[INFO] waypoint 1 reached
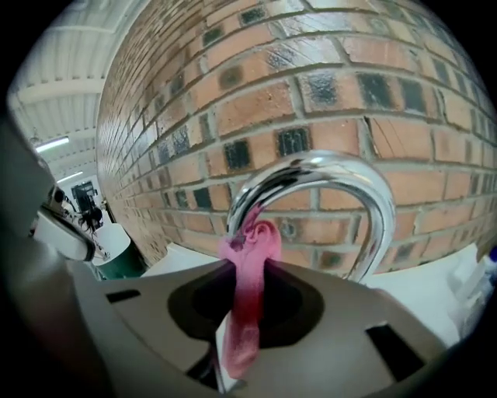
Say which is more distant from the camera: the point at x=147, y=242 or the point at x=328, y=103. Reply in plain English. Comparing the point at x=328, y=103 and the point at x=147, y=242, the more distant object is the point at x=147, y=242.
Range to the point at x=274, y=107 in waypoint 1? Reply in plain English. By my estimate, the point at x=274, y=107 in waypoint 1 is 0.12 meters from the camera.
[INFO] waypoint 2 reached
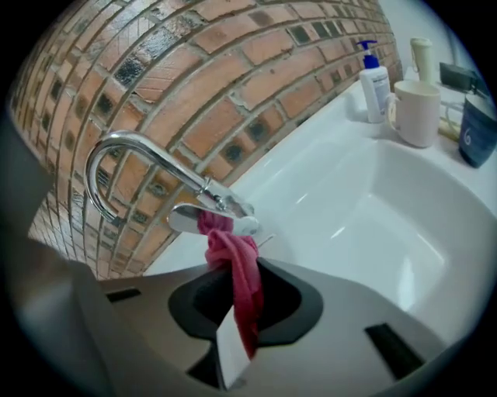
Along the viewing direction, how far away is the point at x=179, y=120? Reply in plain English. From the lens, the point at x=179, y=120 is about 0.16 meters away.
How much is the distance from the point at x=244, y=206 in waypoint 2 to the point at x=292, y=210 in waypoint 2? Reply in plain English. The straight-line distance between the point at x=244, y=206 in waypoint 2 and the point at x=292, y=210 in waypoint 2 is 0.08 meters.
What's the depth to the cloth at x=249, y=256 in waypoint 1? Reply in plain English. Seen from the camera, the cloth at x=249, y=256 in waypoint 1 lies at a depth of 0.09 meters.
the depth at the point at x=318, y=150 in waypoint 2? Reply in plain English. Seen from the camera, the point at x=318, y=150 in waypoint 2 lies at a depth of 0.21 meters.
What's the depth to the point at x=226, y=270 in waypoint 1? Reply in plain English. The depth of the point at x=226, y=270 in waypoint 1 is 0.08 meters.
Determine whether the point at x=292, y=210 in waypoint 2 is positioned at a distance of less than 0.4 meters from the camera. Yes.
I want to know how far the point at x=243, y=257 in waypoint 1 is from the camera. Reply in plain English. The distance between the lens and the point at x=243, y=257 in waypoint 1 is 0.09 meters.
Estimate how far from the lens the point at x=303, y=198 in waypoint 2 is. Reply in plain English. In camera coordinates, the point at x=303, y=198 in waypoint 2 has a depth of 0.20 meters.
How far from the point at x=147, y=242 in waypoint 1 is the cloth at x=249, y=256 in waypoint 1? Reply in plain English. The 3D distance between the cloth at x=249, y=256 in waypoint 1 and the point at x=147, y=242 in waypoint 1 comes to 0.96 meters.
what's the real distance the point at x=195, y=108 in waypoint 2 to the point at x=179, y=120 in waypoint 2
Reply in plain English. The vector from the point at x=195, y=108 in waypoint 2 to the point at x=179, y=120 in waypoint 2 has a length of 0.03 meters.
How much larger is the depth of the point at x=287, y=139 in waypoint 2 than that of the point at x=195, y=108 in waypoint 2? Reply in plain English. How much farther the point at x=287, y=139 in waypoint 2 is than the point at x=195, y=108 in waypoint 2 from the camera: 0.07 meters.
